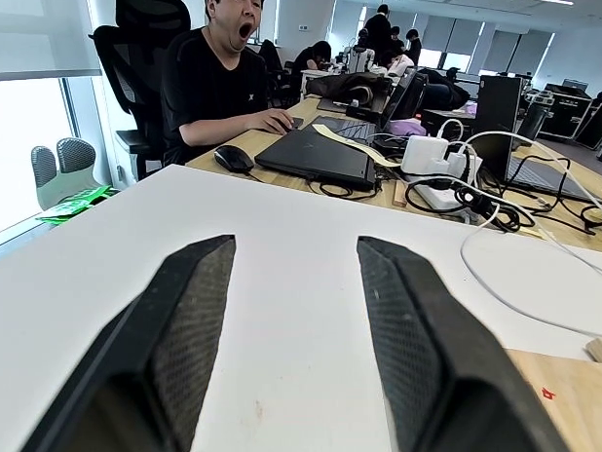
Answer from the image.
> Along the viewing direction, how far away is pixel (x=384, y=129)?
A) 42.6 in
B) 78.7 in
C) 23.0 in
A)
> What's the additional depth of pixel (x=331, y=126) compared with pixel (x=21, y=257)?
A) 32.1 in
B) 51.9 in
A)
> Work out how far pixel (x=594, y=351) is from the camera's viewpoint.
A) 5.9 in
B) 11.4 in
B)
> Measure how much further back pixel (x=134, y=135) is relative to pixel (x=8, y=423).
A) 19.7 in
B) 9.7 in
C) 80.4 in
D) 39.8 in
D)
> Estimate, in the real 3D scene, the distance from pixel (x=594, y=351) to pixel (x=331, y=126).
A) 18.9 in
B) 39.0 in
B)
